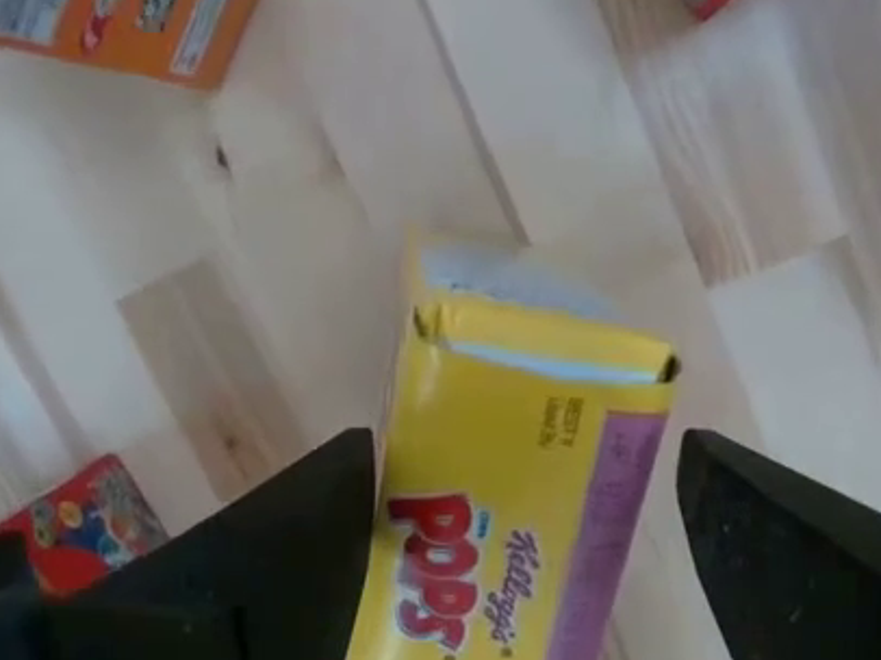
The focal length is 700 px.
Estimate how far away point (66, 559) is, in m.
0.20
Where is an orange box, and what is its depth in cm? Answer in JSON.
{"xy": [135, 9], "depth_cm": 15.2}
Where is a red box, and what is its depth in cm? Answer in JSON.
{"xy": [87, 528], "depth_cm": 21.6}
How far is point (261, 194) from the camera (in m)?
0.22
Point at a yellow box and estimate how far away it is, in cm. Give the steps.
Position in the image: (530, 391)
Opposite edges: (382, 481), (635, 522)
Apparent size = sqrt((635 - 382)^2 + (522 - 481)^2) = 256 px
Physical size: about 3.6 cm
Depth = focal length * physical size / apparent size = 700 * 3.6 / 256 = 9.8 cm
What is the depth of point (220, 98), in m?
0.21
